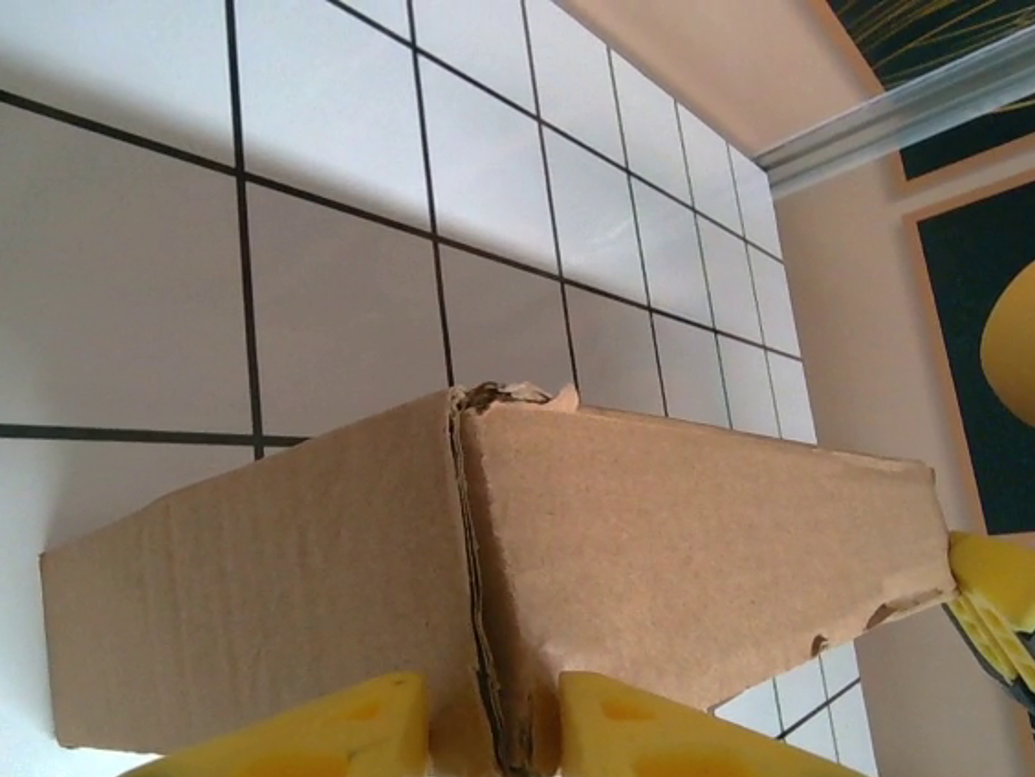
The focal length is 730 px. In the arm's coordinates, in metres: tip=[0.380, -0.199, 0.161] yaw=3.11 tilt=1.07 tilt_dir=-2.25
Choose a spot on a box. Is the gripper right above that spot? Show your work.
Box: at (664, 532)
Where the gripper would land: (487, 707)
Error right in the image: about 0.040 m
Error up in the image: about 0.027 m
Image right, in the arm's axes = (cos(yaw), sin(yaw)) = (cos(3.11), sin(3.11)) = (-1.000, 0.032)
Image up, in the arm's axes = (-sin(yaw), cos(yaw)) = (-0.032, -1.000)
Move = error right * image right + error up * image up = 0.040 * (-1.000, 0.032) + 0.027 * (-0.032, -1.000) = (-0.041, -0.026) m
New position = tip + move = (0.380, -0.199) + (-0.041, -0.026) = (0.339, -0.225) m
Distance to move = sqrt((-0.041)^2 + (-0.026)^2) = 0.049 m
Lined up (within 0.02 m)? 0.049 >= 0.02, so no
